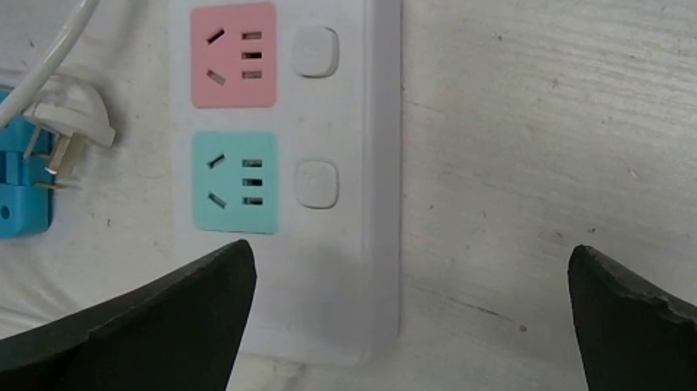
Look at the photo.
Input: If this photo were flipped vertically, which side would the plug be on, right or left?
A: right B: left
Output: B: left
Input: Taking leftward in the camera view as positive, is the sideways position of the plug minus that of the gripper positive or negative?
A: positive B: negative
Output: A: positive
